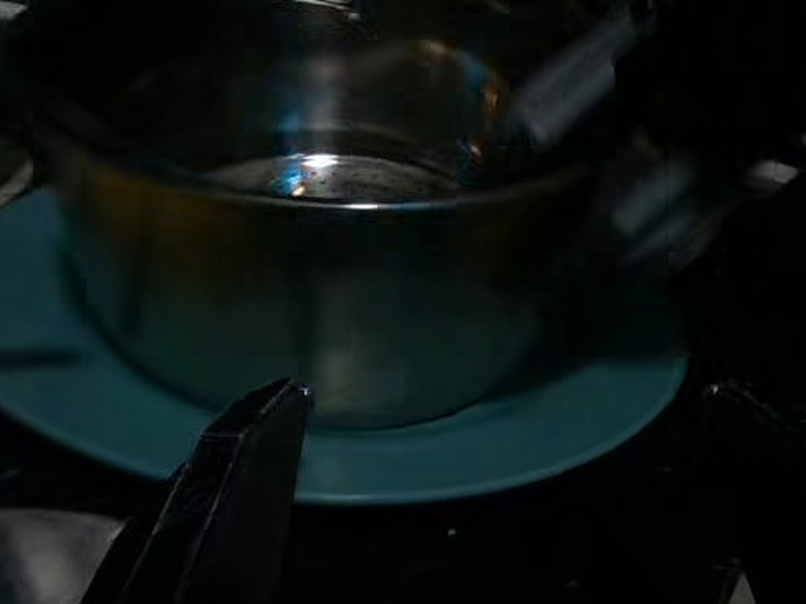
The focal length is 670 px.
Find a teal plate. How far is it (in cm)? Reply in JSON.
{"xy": [20, 340], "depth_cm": 16.6}
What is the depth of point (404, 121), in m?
0.24
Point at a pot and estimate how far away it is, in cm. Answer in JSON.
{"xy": [263, 153], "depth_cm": 23.5}
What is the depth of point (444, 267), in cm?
14.2
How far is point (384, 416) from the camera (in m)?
0.17
